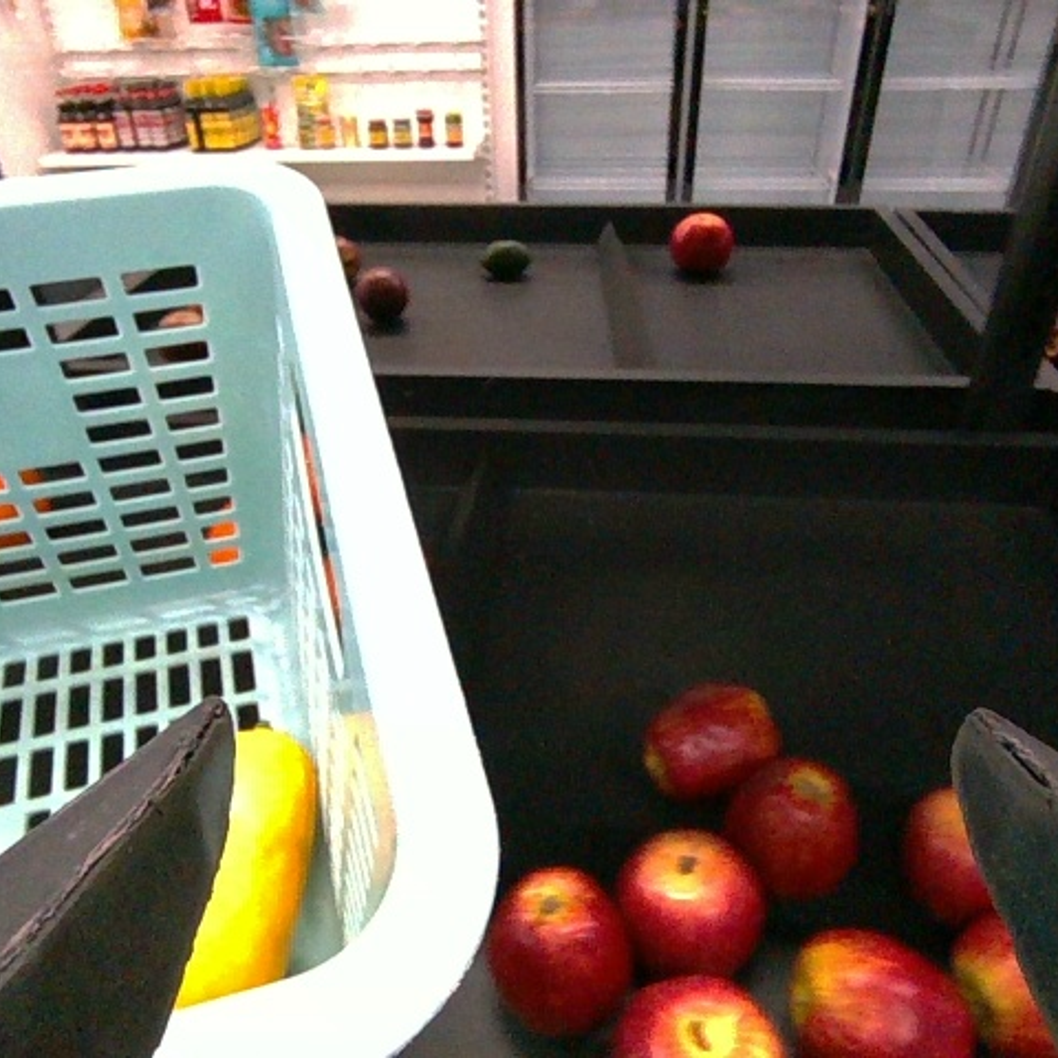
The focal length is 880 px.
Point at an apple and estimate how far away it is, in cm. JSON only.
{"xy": [693, 900], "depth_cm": 47.1}
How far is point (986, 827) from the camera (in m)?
0.094
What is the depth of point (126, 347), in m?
0.319
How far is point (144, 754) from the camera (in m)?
0.086
